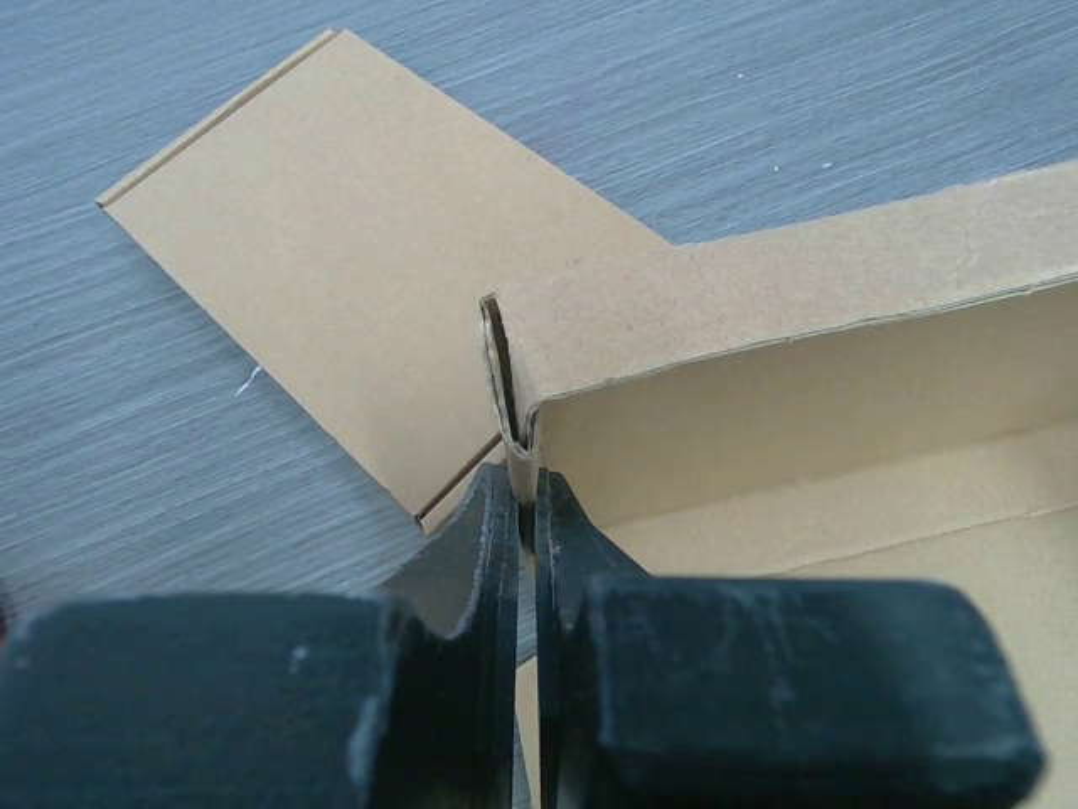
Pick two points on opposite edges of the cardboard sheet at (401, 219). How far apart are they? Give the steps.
True size ≈ 12.9 cm
Endpoints: (262, 361), (494, 126)
Apparent size = √((494 − 262)² + (361 − 126)²) = 330 px
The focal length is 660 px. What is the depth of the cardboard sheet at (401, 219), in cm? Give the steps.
Depth = focal length × true size / apparent size = 660 × 12.9 / 330 = 25.8 cm
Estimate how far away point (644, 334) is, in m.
0.11
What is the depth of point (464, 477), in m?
0.21
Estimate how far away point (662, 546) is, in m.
0.22
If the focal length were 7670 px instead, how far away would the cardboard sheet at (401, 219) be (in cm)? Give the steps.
Depth = focal length × true size / apparent size = 7670 × 12.9 / 330 = 299.8 cm
